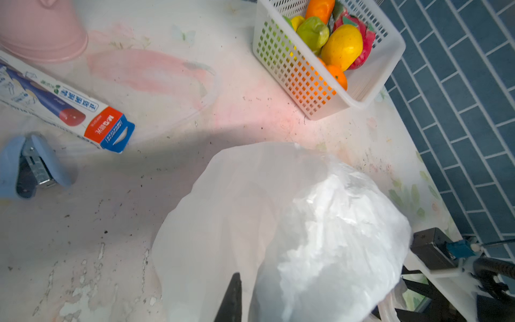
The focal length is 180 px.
Question: Operator check: the yellow fruit located at (342, 48) left or right of TCP? Reply in plain English.
Answer: Right, I think.

Question: In the end effector's frame, what displacement reaches the white basket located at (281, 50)? Reply in plain English.
Answer: Move 5.3 cm to the right, 12.4 cm up and 31.3 cm forward.

Question: Determine the left-right offset of the pink cup from the fingertips. Reply in plain English.
Answer: Estimate: 23.8 cm to the left.

Question: Seen from my wrist camera, is the yellow fruit located at (342, 48) above or below my line, and how far? Reply in plain English.
Answer: Estimate: 13.1 cm up.

Question: Determine the vertical component, in the gripper camera image, of the pink cup's offset from the gripper's pointing line. Reply in plain English.
Answer: Just 12.8 cm up.

